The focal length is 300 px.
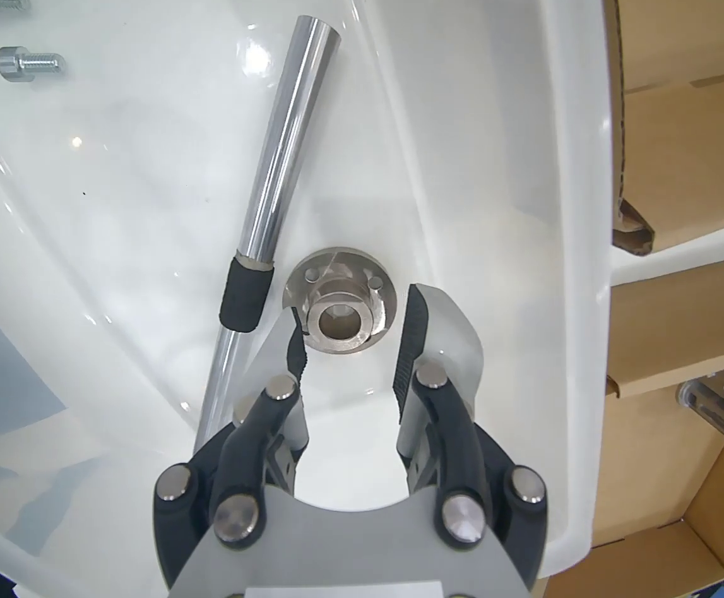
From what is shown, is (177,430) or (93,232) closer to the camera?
(93,232)

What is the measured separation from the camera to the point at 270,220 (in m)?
0.134

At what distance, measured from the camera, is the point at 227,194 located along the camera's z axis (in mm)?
135

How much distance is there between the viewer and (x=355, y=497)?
0.245 meters

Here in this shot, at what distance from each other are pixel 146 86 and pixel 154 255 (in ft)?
0.237

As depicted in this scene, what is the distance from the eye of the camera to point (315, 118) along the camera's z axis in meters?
0.124

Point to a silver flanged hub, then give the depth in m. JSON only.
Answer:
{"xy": [341, 307], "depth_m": 0.133}

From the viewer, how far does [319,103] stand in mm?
121

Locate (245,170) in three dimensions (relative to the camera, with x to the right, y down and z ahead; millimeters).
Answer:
(-51, -54, 131)

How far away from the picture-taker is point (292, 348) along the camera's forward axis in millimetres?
108

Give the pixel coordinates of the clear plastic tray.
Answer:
(488, 151)

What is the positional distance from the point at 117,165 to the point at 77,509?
0.910 ft

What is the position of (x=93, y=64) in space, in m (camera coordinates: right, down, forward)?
(-0.106, -0.092, 0.108)

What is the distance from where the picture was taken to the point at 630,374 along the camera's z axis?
12.1cm

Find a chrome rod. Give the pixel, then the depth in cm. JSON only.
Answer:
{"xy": [284, 151], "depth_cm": 12.2}

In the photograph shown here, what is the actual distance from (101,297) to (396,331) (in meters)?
0.154

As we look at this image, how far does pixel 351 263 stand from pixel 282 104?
70 mm

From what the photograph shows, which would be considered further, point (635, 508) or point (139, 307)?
point (635, 508)

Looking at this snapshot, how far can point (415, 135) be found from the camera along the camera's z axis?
0.418 feet
